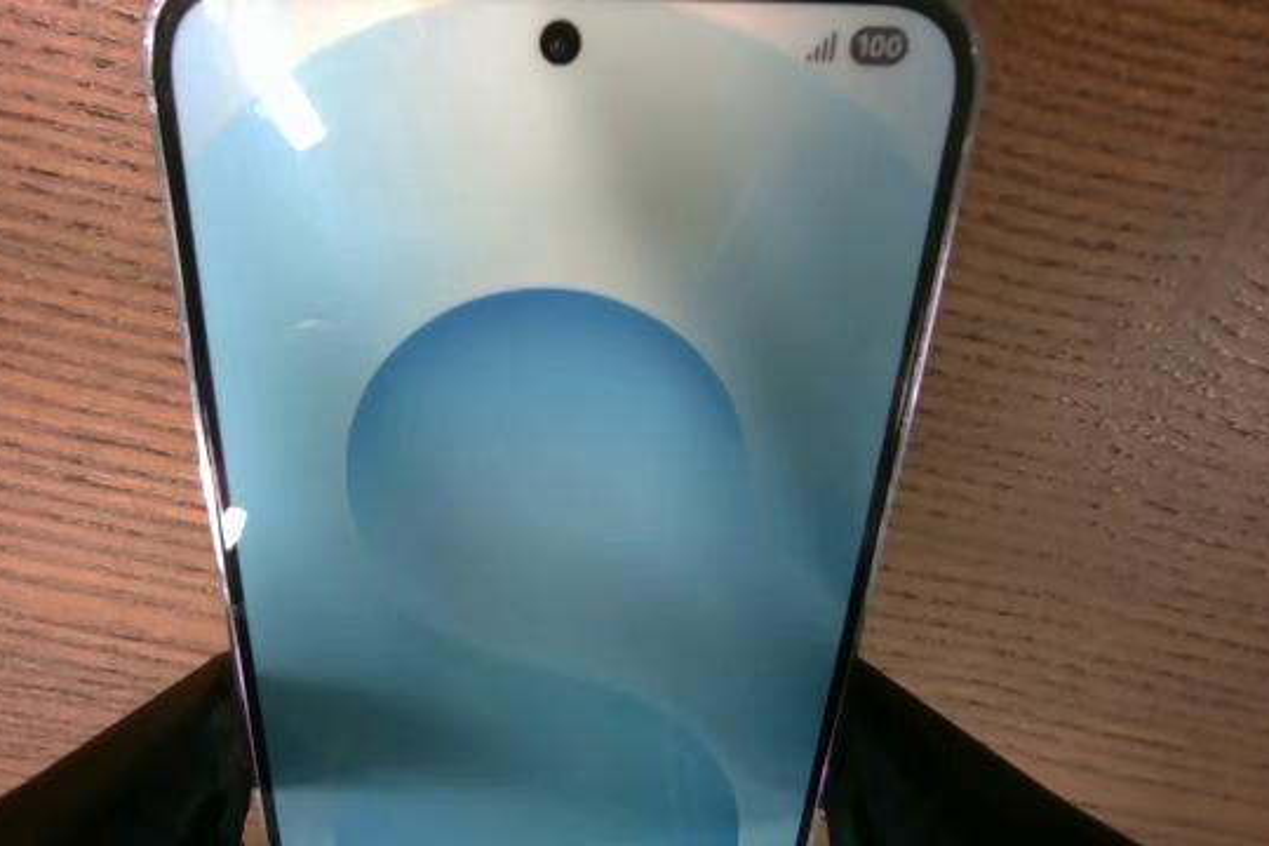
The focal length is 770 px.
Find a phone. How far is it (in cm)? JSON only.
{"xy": [560, 222], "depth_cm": 6.6}
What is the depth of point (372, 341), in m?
0.070
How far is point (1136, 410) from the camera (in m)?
0.084
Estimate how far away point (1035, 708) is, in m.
0.100
